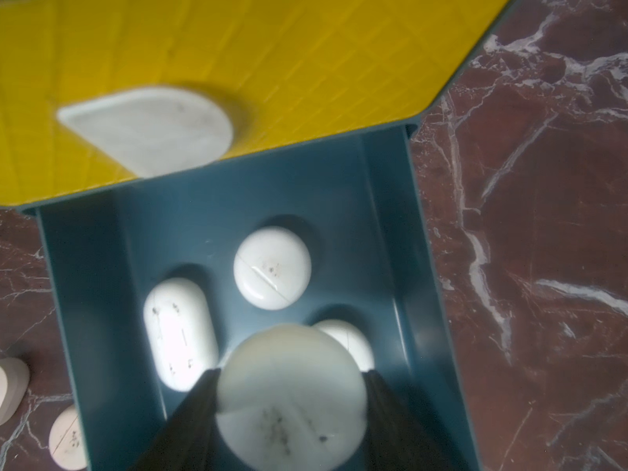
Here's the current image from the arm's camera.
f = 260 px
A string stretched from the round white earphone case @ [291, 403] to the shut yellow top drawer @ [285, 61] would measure 8.9cm.
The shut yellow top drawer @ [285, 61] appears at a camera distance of 6.7cm.
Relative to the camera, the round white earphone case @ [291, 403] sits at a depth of 7.9cm.
